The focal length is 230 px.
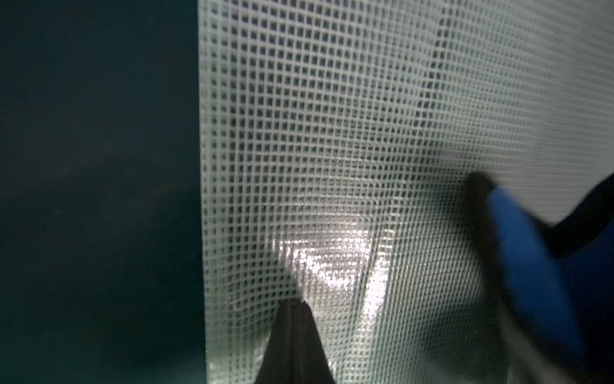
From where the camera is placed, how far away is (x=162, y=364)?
84 mm

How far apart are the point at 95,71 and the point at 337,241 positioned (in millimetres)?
91

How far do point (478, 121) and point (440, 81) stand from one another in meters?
0.027

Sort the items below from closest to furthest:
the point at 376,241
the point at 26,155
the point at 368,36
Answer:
the point at 26,155 → the point at 368,36 → the point at 376,241

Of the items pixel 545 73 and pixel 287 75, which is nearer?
pixel 287 75

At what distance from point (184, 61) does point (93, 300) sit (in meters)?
0.075

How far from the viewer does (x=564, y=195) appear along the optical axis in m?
0.133

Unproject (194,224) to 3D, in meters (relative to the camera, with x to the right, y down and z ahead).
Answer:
(-0.037, 0.010, 0.076)

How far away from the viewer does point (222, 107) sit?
0.230 feet

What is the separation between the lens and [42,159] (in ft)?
0.193

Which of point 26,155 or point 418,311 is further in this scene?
point 418,311

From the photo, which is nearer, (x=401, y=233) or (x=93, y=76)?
(x=93, y=76)

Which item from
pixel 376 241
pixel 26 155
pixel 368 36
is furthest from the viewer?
pixel 376 241

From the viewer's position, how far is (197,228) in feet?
0.250

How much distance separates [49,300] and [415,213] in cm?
13.2

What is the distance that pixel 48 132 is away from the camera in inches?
2.27

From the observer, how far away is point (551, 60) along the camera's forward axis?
105 mm

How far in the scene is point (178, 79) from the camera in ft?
0.211

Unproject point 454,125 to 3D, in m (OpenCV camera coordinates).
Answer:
(0.061, -0.026, 0.098)

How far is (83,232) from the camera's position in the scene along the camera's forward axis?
0.066 meters

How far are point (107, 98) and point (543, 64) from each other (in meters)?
0.165

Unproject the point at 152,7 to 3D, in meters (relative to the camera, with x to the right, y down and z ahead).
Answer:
(-0.040, -0.045, 0.058)

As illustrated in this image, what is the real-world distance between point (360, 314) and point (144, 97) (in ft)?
0.376
